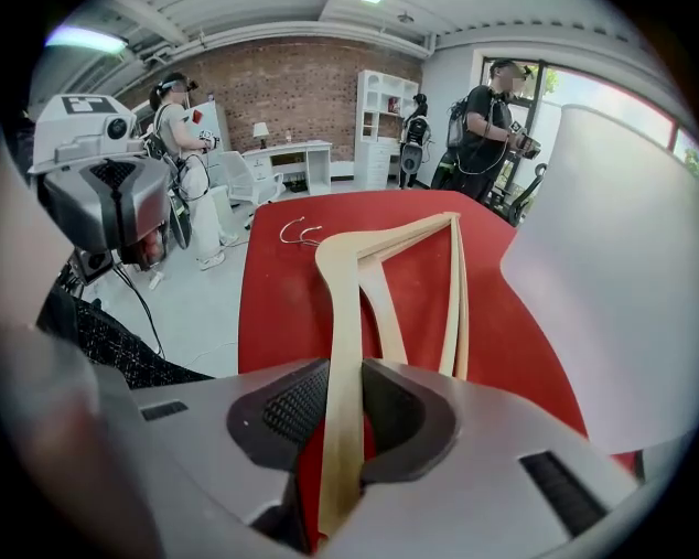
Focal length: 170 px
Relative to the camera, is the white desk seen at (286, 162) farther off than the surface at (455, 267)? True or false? true
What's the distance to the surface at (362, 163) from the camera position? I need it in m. 2.554 meters
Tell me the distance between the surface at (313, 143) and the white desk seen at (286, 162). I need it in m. 0.648 meters
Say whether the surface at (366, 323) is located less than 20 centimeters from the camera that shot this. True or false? true
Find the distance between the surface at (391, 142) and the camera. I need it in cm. 251.8 centimeters
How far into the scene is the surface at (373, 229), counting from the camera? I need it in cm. 26.1 centimeters
